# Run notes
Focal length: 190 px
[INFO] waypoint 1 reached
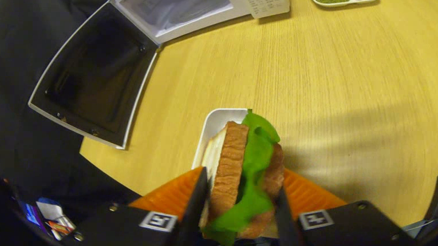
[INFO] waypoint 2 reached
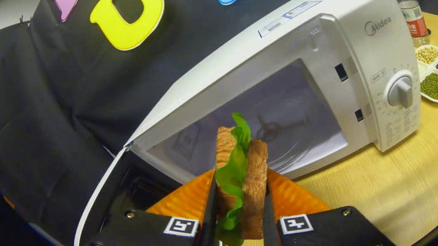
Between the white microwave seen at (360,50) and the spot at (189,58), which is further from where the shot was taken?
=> spot at (189,58)
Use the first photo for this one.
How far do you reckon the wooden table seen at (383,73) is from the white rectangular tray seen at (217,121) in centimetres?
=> 24.3
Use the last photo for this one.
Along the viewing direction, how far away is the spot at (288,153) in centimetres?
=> 29.4
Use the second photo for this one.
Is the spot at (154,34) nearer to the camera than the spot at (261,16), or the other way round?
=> spot at (261,16)
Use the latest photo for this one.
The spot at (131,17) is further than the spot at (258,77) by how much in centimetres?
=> 29.5
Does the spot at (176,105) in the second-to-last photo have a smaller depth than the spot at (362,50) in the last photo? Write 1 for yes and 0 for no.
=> 0
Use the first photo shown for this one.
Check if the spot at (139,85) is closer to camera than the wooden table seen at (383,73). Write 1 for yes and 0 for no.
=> 0
